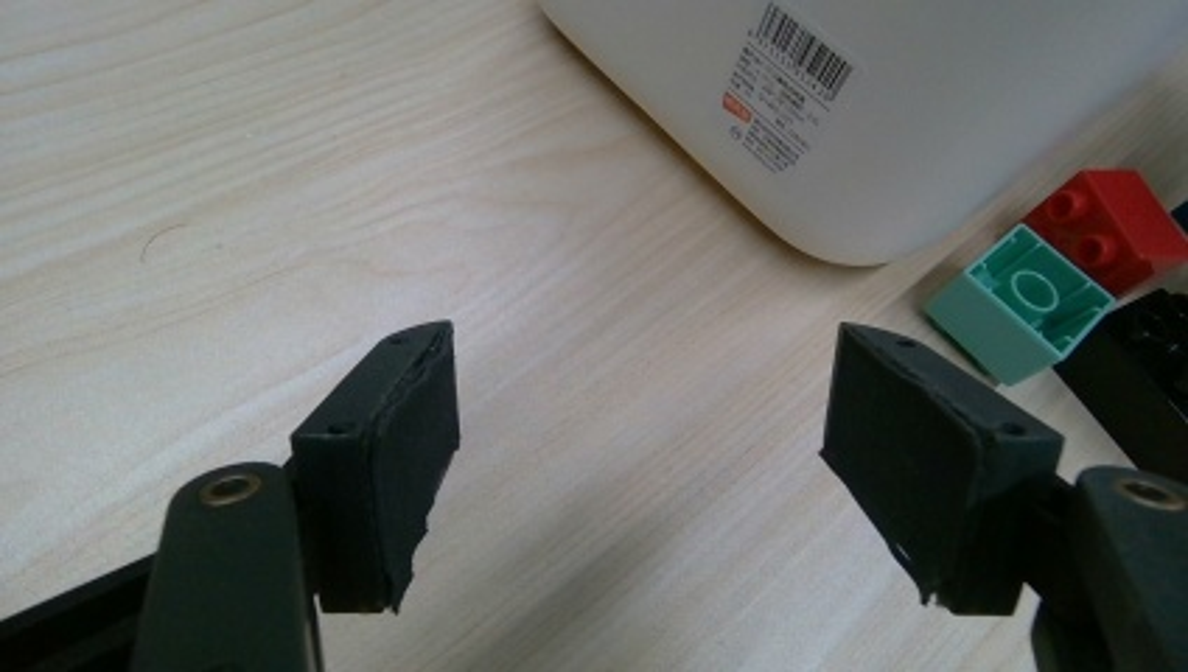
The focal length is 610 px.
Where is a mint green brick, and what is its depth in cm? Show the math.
Location: (1021, 306)
Edge pixels: (972, 354), (1065, 261)
Size in pixels = √((1065 − 972)² + (354 − 261)²) = 132 px
True size ≈ 3.6 cm
Depth = focal length × true size ÷ size in pixels = 610 × 3.6 ÷ 132 = 16.6 cm
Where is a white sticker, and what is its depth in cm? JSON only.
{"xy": [794, 77], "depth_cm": 13.7}
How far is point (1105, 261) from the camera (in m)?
0.17
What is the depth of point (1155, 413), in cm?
15.7
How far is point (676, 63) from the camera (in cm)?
16.4
